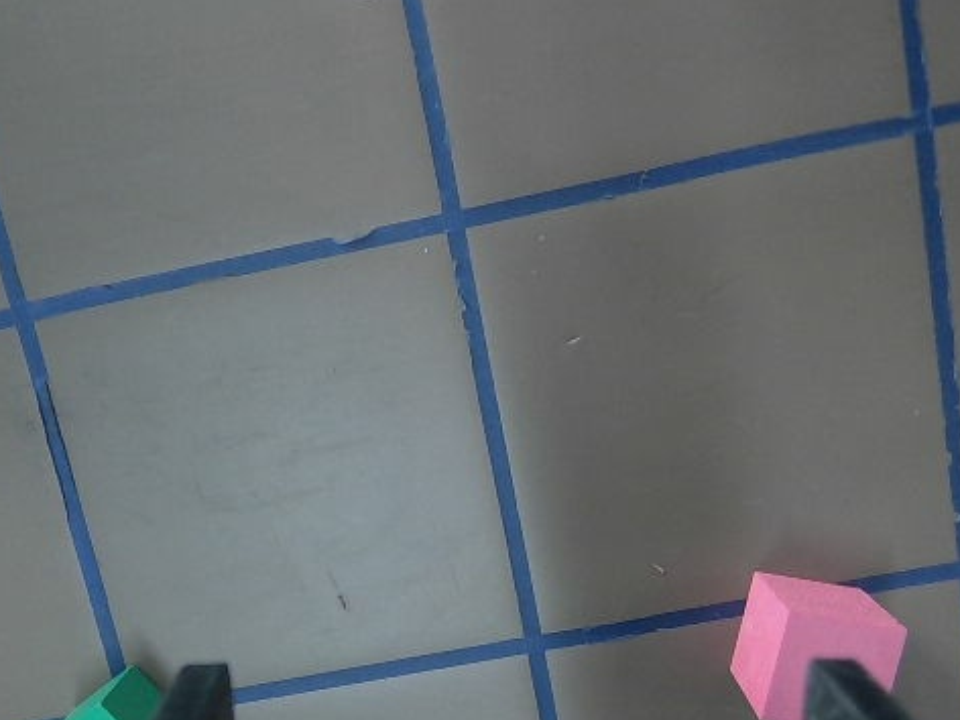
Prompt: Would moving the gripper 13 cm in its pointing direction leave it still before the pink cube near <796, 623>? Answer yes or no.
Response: Yes.

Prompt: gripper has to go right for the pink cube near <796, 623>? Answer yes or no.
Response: Yes.

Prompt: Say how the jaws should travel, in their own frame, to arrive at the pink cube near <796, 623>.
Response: 14.9 cm to the right / 10.7 cm down / 28.7 cm forward.

